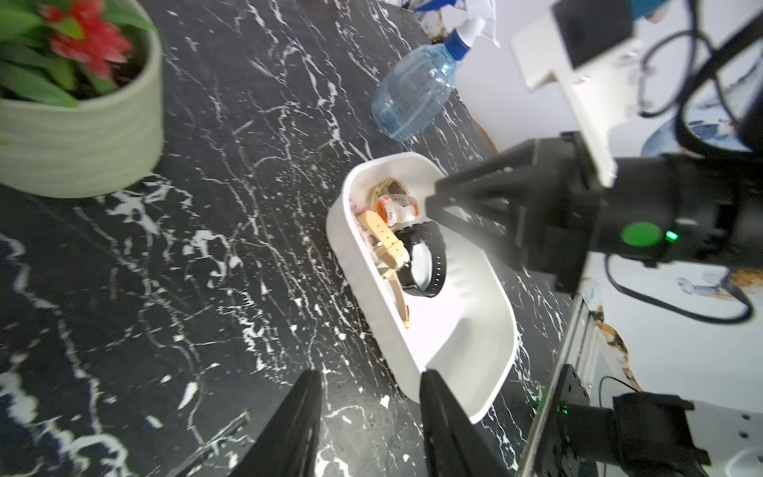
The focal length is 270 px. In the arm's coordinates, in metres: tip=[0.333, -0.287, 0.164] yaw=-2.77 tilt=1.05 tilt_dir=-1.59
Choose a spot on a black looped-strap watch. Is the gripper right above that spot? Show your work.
Black looped-strap watch: pixel (421, 235)
Going straight down, the gripper lands at: (265, 379)
Offset right in the picture ~ 0.137 m
Offset up in the picture ~ 0.134 m
Picture right, in the arm's axes = (cos(yaw), sin(yaw)) = (cos(-2.77), sin(-2.77)) = (-0.932, -0.363)
Picture up, in the arm's axes = (-sin(yaw), cos(yaw)) = (0.363, -0.932)
Move = offset right * picture right + offset up * picture up = 0.137 * (-0.932, -0.363) + 0.134 * (0.363, -0.932) = (-0.079, -0.175) m
New position = tip + move = (0.333, -0.287) + (-0.079, -0.175) = (0.254, -0.462) m
Length of the move = sqrt((-0.079)**2 + (-0.175)**2) = 0.192 m
Lined up (within 0.02 m)? 0.192 >= 0.02, so no
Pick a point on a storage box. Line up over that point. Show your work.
Storage box: pixel (462, 330)
Going straight down, the gripper lands at: (265, 379)
Offset right in the picture ~ 0.232 m
Offset up in the picture ~ 0.049 m
Picture right, in the arm's axes = (cos(yaw), sin(yaw)) = (cos(-2.77), sin(-2.77)) = (-0.932, -0.363)
Picture up, in the arm's axes = (-sin(yaw), cos(yaw)) = (0.363, -0.932)
Move = offset right * picture right + offset up * picture up = 0.232 * (-0.932, -0.363) + 0.049 * (0.363, -0.932) = (-0.198, -0.130) m
New position = tip + move = (0.333, -0.287) + (-0.198, -0.130) = (0.135, -0.417) m
Length of the move = sqrt((-0.198)**2 + (-0.130)**2) = 0.237 m
Lined up before moving (within 0.02 m)? 0.237 >= 0.02, so no
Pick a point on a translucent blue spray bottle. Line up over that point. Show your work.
Translucent blue spray bottle: pixel (412, 94)
Going straight down, the gripper lands at: (265, 379)
Offset right in the picture ~ 0.110 m
Offset up in the picture ~ 0.302 m
Picture right, in the arm's axes = (cos(yaw), sin(yaw)) = (cos(-2.77), sin(-2.77)) = (-0.932, -0.363)
Picture up, in the arm's axes = (-sin(yaw), cos(yaw)) = (0.363, -0.932)
Move = offset right * picture right + offset up * picture up = 0.110 * (-0.932, -0.363) + 0.302 * (0.363, -0.932) = (0.007, -0.321) m
New position = tip + move = (0.333, -0.287) + (0.007, -0.321) = (0.340, -0.608) m
Length of the move = sqrt(0.007**2 + (-0.321)**2) = 0.321 m
Lined up before moving (within 0.02 m)? 0.321 >= 0.02, so no
